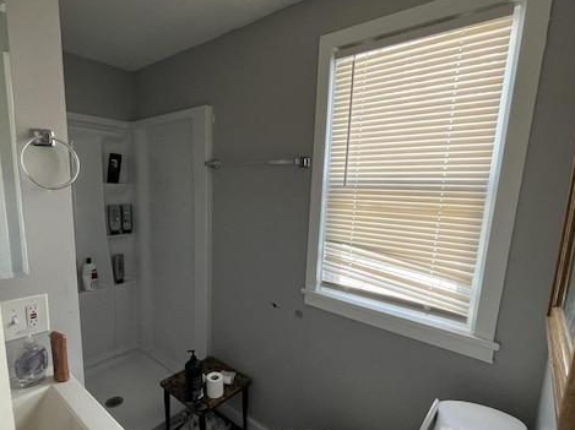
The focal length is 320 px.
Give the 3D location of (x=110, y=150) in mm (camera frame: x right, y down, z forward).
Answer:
(-1388, -499, 2409)

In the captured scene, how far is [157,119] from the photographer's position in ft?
7.18

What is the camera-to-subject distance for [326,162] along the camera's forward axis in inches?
58.8

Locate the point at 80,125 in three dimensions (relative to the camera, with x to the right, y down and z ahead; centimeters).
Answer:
(-146, -62, 215)

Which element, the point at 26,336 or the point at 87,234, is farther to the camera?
the point at 87,234

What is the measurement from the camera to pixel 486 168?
3.92 ft

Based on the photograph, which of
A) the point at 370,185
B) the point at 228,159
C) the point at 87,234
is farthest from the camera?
the point at 87,234

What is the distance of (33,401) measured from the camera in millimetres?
949

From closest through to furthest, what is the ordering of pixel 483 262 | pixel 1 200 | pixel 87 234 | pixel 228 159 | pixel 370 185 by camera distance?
pixel 1 200 → pixel 483 262 → pixel 370 185 → pixel 228 159 → pixel 87 234

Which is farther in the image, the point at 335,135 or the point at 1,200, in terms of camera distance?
the point at 335,135

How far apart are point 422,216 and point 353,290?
1.42ft

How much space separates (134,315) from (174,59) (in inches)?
79.4

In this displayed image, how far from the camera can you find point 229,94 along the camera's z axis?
1807 mm

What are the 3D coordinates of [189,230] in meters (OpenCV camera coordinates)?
(-0.69, 0.12, 2.14)

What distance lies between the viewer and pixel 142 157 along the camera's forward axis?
2424mm

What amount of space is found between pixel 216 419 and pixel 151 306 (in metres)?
1.08

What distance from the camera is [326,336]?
152 cm

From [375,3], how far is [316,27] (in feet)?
0.84

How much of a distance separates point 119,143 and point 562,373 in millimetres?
2715

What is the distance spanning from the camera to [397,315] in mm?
1316

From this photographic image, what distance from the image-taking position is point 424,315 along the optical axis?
130cm

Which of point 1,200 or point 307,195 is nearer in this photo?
point 1,200

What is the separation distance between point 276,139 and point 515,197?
1.00m
